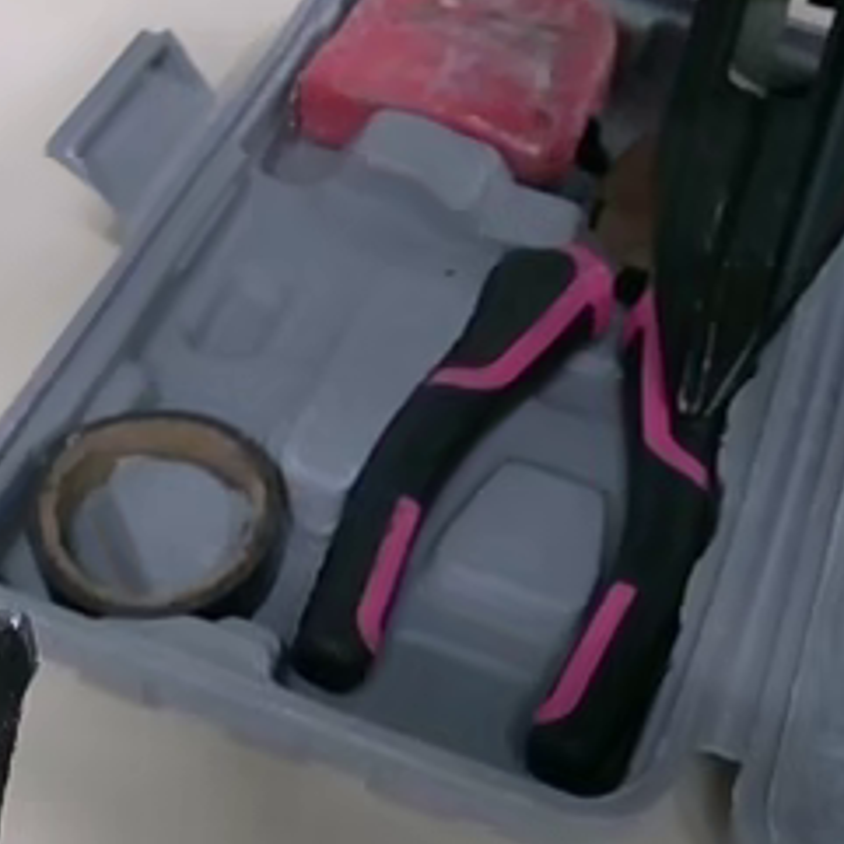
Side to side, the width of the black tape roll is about 42 mm.
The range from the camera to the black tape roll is 234 mm.
